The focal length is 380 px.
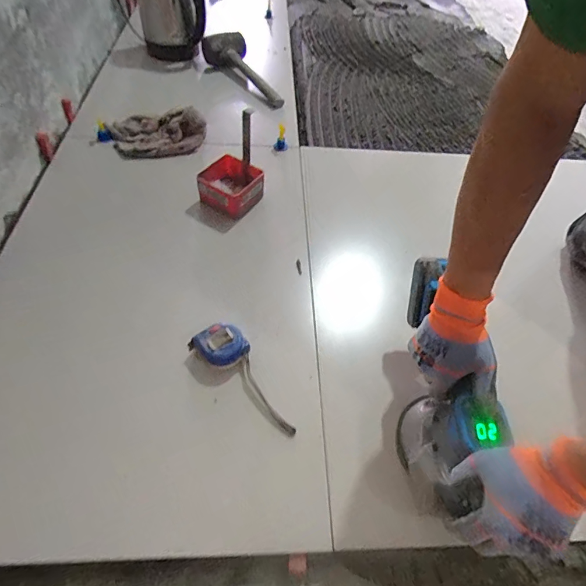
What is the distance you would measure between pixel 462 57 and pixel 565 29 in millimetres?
1209

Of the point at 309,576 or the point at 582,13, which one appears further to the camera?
the point at 309,576

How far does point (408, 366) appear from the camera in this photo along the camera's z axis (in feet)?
1.88

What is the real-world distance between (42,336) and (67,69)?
55.9 cm

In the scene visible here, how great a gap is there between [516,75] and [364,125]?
72.4 centimetres

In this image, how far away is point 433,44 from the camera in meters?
1.27

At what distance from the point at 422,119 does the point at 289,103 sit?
1.166 feet

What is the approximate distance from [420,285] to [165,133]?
64.2cm

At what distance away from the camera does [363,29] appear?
1329 millimetres

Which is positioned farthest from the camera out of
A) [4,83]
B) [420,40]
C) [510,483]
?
[420,40]

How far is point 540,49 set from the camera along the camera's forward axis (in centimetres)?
29.8

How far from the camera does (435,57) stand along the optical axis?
1222mm

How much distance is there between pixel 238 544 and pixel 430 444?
0.25 metres

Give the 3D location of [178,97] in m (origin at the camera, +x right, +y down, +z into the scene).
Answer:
(-0.311, -0.532, 1.046)

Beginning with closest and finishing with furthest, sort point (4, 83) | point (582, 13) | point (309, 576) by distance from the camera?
point (582, 13), point (309, 576), point (4, 83)

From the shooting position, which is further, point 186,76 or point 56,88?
point 186,76

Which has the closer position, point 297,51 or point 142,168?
point 142,168

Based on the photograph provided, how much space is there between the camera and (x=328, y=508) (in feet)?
1.52

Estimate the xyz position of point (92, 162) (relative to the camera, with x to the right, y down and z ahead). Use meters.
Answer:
(-0.396, -0.257, 0.760)

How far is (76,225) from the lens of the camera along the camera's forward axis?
2.369 ft

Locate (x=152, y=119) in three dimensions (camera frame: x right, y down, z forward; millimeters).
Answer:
(-313, -386, 856)

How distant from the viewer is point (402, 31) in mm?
1332

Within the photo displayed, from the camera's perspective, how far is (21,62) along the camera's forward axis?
0.65 m
